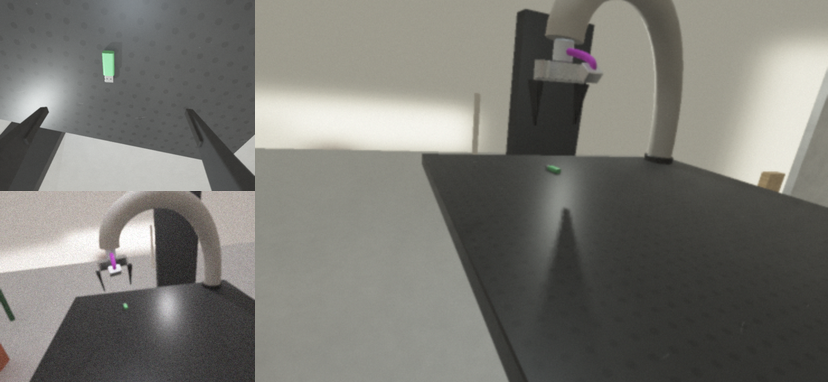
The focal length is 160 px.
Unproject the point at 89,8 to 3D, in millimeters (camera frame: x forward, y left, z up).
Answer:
(187, 43, 99)

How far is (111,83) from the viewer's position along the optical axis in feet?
0.804

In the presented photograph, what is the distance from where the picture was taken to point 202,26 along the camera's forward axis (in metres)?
0.191

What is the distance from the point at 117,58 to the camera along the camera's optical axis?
221 mm

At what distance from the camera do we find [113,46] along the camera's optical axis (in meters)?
0.212

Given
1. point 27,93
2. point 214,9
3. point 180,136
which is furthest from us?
point 180,136

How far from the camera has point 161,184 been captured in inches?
91.64

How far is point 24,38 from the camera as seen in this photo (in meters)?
0.213

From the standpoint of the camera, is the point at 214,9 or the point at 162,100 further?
the point at 162,100

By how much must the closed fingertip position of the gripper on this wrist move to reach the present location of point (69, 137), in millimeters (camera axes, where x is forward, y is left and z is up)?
(1699, 636, -460)

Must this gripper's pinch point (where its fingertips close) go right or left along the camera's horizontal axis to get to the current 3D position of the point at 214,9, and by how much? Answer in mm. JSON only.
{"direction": "right", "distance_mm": 103}

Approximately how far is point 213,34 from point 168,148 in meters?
0.226

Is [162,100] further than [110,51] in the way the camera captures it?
Yes

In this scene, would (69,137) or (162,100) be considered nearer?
(162,100)

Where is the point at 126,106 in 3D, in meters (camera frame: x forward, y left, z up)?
(0.270, 0.002, -0.017)

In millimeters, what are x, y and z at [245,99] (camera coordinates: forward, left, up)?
(248, -177, -6)

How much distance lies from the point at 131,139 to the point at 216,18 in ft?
0.777

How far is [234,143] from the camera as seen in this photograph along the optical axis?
30.8 cm

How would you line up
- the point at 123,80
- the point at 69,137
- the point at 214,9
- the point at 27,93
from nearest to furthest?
1. the point at 214,9
2. the point at 123,80
3. the point at 27,93
4. the point at 69,137

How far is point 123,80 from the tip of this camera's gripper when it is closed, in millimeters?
117

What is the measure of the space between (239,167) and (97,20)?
0.191m

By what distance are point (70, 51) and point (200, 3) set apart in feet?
0.545

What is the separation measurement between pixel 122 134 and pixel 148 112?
0.235 feet

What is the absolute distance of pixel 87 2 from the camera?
183 millimetres

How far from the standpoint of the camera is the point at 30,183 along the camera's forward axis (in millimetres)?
1195

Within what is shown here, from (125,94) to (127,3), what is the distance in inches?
4.93

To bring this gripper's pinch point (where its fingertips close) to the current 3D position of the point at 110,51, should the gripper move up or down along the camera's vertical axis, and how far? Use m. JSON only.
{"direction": "up", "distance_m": 0.069}
